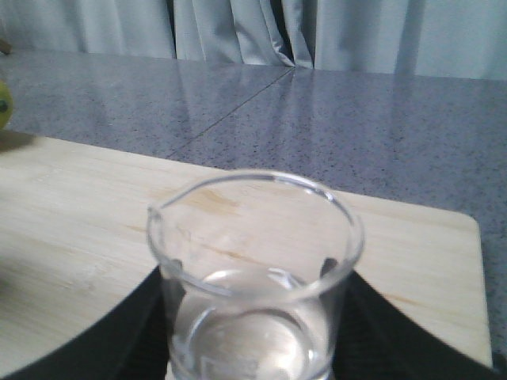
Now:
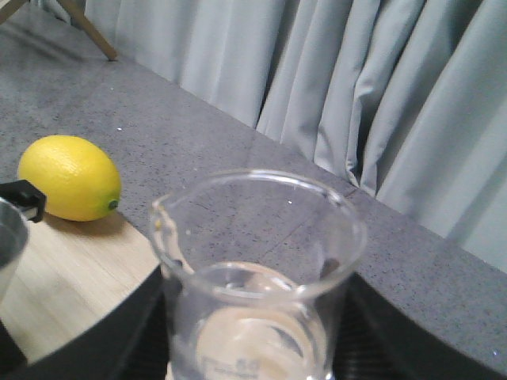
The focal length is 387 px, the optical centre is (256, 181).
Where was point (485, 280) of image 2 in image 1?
[442, 87]
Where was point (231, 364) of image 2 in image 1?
moved
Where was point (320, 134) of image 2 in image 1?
[238, 31]
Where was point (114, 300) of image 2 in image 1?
[29, 184]
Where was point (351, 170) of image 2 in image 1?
[280, 51]
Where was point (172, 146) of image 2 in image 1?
[86, 89]
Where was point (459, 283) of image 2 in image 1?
[417, 95]
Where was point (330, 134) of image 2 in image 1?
[248, 27]
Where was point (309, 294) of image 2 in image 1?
moved
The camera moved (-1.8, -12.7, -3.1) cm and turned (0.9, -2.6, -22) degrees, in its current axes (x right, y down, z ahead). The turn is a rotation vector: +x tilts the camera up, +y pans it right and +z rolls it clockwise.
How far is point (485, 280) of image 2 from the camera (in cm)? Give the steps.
In image 1: (442, 87)
Lens distortion: small
Without the rotation = (442, 87) rotated by (-0.9, 2.6, 22) degrees = (485, 173)
Parallax in y = 173 - 280 = -107 px
Pixels from centre = 173 - 181 = -8 px
Depth = (focal length * move down - pixels from centre * move ahead) / parallax = (387 * (-12.7) - (-8) * (-3.1)) / (-107) = (-4914.9 - 24.8) / (-107) = -4939.7 / (-107) = 46.2 cm
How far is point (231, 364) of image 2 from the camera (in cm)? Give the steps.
In image 1: it moved, so can't triangulate
Estimated depth: about 8.9 cm
